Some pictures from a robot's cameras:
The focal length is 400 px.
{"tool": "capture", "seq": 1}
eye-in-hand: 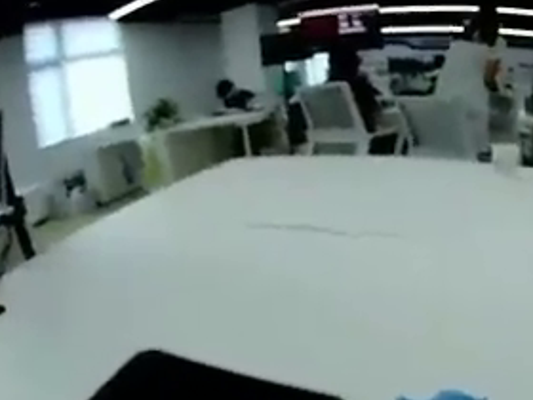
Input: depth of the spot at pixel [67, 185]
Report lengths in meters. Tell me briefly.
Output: Roughly 4.63 m from the viewpoint.
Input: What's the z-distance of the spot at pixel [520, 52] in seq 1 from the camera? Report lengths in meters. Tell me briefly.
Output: Roughly 4.66 m.
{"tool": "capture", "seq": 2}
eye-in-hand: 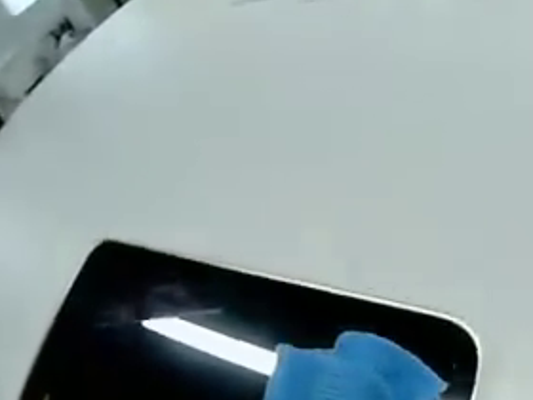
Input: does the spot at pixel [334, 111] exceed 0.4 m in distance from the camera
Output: nope
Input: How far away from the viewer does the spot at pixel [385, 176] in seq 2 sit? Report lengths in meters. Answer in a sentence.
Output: It's roughly 0.20 m from the lens.
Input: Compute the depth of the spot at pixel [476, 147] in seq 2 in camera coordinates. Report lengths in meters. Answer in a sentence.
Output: I'd estimate 0.19 m.
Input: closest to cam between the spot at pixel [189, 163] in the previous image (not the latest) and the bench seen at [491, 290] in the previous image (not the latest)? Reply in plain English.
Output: the bench seen at [491, 290] in the previous image (not the latest)
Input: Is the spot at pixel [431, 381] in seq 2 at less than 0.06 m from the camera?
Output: nope
